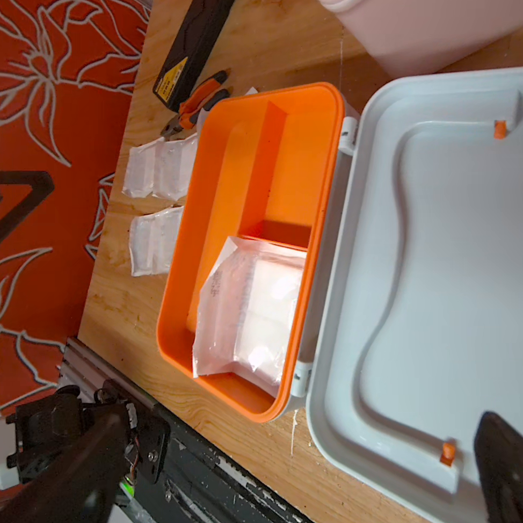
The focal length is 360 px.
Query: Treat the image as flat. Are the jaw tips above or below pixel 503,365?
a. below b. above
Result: a
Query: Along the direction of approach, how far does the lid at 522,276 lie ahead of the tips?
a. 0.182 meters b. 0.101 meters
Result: b
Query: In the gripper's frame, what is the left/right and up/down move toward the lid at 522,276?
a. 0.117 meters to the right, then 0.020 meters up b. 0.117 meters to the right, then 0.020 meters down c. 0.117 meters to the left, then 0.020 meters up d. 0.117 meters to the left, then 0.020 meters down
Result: b
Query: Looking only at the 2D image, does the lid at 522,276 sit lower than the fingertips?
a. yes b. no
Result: b
